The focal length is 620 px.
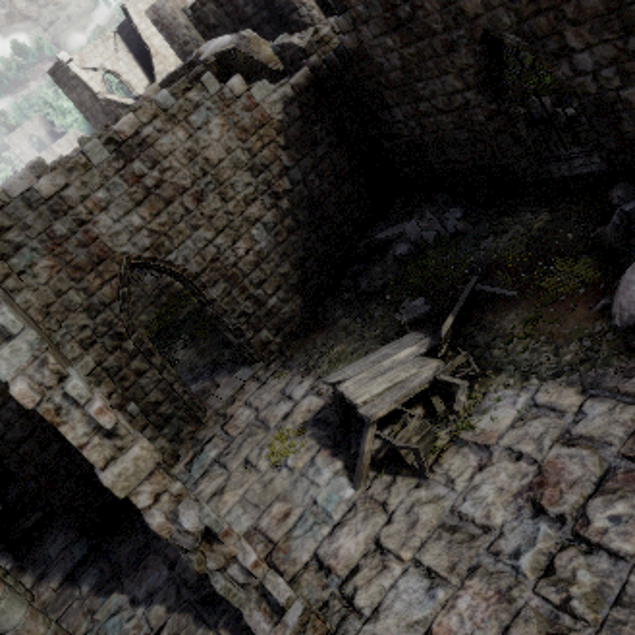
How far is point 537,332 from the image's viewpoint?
10405mm

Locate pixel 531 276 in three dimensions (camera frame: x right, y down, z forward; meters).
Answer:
(3.91, -0.80, 11.42)

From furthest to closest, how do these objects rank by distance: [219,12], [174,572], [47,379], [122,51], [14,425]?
[122,51] → [219,12] → [14,425] → [174,572] → [47,379]

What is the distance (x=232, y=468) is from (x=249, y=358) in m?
3.32

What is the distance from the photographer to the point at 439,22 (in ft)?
37.2

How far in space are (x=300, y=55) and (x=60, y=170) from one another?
6430mm

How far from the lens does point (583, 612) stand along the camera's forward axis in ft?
22.4

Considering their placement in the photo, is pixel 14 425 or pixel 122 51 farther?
pixel 122 51

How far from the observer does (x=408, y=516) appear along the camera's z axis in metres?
9.25

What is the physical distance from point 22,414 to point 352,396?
7034mm

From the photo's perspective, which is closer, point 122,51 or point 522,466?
point 522,466

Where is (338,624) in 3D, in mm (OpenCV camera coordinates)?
(261, 3989, 8587)

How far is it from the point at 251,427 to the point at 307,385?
4.95 ft

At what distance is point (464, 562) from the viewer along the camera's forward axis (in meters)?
8.14

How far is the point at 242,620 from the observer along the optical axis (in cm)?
968

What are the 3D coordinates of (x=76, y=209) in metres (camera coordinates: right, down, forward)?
(-5.12, -2.34, 12.76)

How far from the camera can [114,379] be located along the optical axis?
13579 millimetres

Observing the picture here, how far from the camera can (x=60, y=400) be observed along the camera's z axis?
8407mm

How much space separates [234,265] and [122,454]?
6.89 m

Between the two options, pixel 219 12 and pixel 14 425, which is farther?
pixel 219 12

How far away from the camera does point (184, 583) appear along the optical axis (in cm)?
1111

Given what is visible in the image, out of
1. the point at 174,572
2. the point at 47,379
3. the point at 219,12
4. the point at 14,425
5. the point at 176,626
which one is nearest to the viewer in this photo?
the point at 47,379

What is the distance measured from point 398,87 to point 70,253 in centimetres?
807
